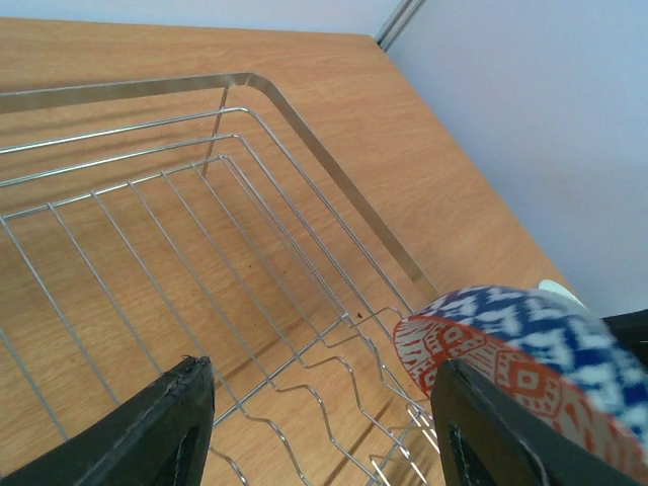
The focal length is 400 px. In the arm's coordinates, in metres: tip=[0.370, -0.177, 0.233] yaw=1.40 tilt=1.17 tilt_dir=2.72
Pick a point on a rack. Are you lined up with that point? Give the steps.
Rack: pixel (219, 247)
Where the gripper would land if lowered vertically: (149, 474)
Gap right in the image ≈ 0.013 m
Gap up in the image ≈ 0.179 m
Image right, in the arm's axes = (cos(yaw), sin(yaw)) = (cos(1.40), sin(1.40)) = (0.170, 0.985)
Image up, in the arm's axes = (-sin(yaw), cos(yaw)) = (-0.985, 0.170)
Move = gap right × image right + gap up × image up = 0.013 × (0.170, 0.985) + 0.179 × (-0.985, 0.170) = (-0.174, 0.043) m
Goal = tip + move = (0.370, -0.177) + (-0.174, 0.043) = (0.196, -0.134) m
Length of the move = √((-0.174)² + 0.043²) = 0.179 m
Lined up (within 0.02 m)? 0.179 ≥ 0.02, so no
